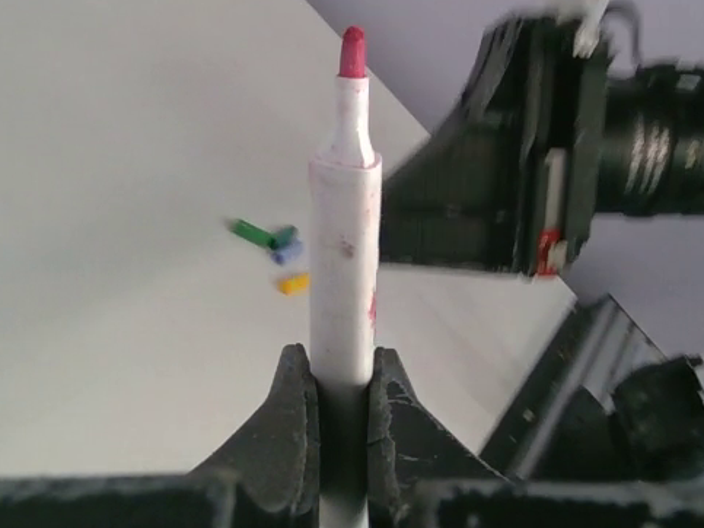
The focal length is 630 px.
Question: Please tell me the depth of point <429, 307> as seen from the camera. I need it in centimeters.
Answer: 59.7 centimeters

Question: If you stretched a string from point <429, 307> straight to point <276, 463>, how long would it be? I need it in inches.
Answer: 20.6 inches

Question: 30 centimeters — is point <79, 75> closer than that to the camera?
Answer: No

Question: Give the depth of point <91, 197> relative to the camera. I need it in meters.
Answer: 0.449 meters

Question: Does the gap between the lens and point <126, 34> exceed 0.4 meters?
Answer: Yes

